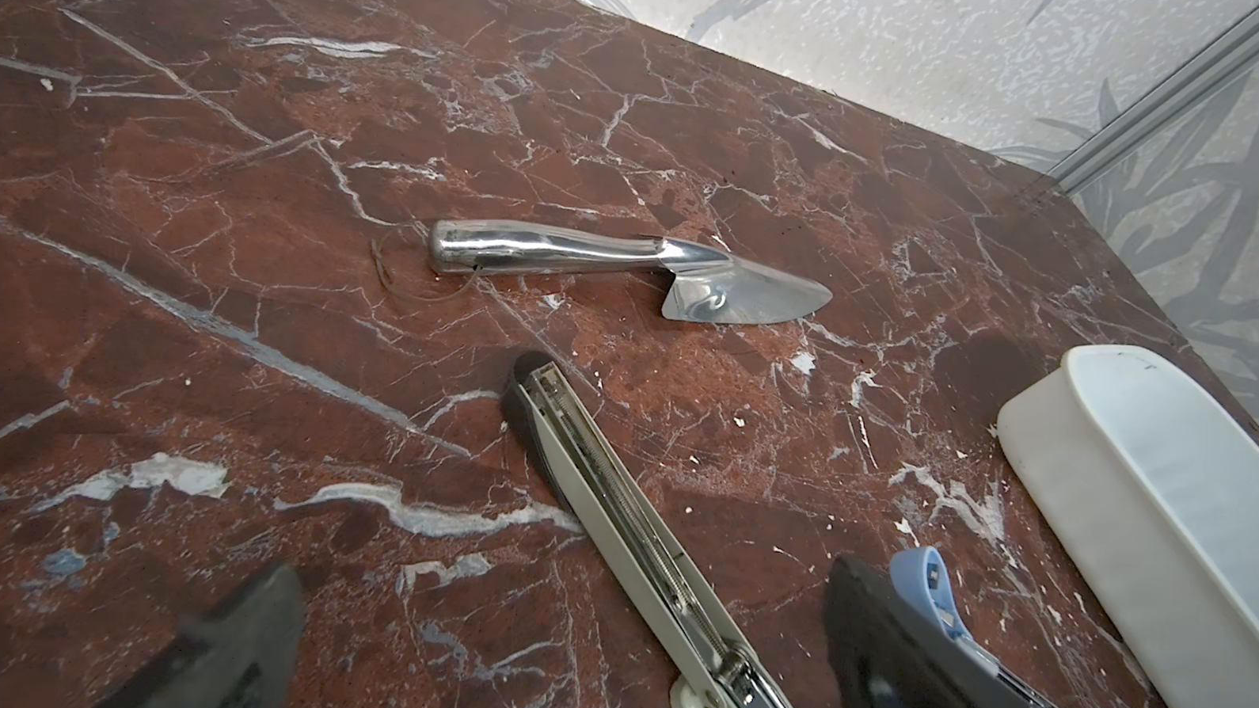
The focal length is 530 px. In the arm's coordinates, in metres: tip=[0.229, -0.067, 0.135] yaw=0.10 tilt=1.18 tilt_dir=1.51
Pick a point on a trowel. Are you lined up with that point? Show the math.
Trowel: at (623, 258)
Spot straight below the gripper: (426, 677)
Offset right in the image ≈ 0.082 m
Offset up in the image ≈ 0.187 m
Image right, in the arm's axes = (cos(yaw), sin(yaw)) = (cos(0.10), sin(0.10)) = (0.995, 0.100)
Image up, in the arm's axes = (-sin(yaw), cos(yaw)) = (-0.100, 0.995)
Move = offset right * image right + offset up * image up = 0.082 * (0.995, 0.100) + 0.187 * (-0.100, 0.995) = (0.063, 0.194) m
Goal = tip + move = (0.229, -0.067) + (0.063, 0.194) = (0.292, 0.127) m
Distance to move = sqrt(0.063^2 + 0.194^2) = 0.204 m
Lined up (within 0.02 m)? 0.204 >= 0.02, so no
